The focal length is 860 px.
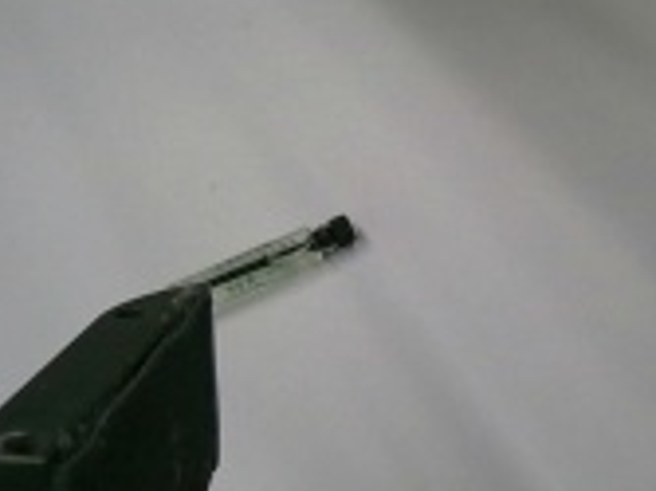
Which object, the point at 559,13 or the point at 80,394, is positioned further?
the point at 559,13

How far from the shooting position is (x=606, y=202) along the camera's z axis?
22.8cm

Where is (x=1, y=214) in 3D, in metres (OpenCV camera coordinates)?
(-0.097, -0.009, 0.272)

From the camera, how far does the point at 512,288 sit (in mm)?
217

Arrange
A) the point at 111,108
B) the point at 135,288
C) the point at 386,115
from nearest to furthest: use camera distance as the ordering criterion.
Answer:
the point at 135,288, the point at 386,115, the point at 111,108

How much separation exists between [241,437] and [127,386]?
0.13m

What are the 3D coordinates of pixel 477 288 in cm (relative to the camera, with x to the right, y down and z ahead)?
(3.9, 1.1, 21.9)

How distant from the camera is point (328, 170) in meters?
0.26

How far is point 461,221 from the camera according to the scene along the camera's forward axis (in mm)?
234

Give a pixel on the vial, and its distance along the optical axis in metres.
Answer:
[261, 261], 0.237 metres

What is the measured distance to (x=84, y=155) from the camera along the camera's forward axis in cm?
28.1

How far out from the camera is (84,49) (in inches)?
12.42

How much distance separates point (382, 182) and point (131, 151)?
0.08 metres

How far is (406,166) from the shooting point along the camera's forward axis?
0.25 m

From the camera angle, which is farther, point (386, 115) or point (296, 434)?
point (386, 115)

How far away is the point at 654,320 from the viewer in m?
0.20

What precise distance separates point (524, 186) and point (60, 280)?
0.13m

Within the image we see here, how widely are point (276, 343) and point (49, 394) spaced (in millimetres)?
145
